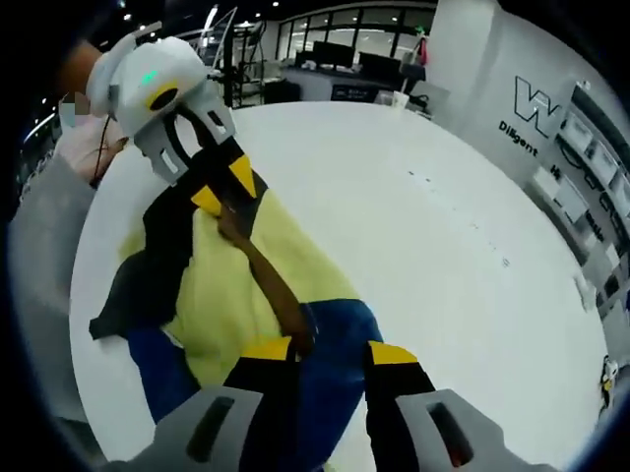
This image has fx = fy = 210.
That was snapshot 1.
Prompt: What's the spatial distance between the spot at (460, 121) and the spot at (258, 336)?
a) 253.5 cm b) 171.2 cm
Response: a

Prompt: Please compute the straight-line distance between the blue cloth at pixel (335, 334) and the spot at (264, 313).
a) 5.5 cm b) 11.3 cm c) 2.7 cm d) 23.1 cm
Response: a

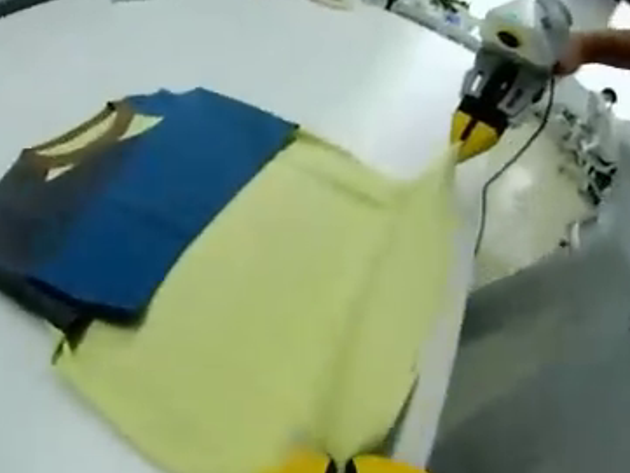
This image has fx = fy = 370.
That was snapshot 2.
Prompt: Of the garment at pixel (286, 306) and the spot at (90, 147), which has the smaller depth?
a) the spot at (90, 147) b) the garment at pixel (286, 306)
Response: b

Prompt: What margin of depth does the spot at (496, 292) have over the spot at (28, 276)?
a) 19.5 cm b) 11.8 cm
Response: b

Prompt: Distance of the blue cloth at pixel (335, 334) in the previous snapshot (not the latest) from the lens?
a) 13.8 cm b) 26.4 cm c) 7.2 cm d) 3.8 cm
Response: a

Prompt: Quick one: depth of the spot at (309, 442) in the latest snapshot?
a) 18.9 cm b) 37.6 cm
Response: a

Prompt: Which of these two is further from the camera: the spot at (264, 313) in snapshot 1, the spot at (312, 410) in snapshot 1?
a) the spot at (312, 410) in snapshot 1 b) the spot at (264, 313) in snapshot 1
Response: b

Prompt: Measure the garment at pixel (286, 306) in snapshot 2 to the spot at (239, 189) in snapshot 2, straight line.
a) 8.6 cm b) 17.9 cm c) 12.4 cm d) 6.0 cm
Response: c

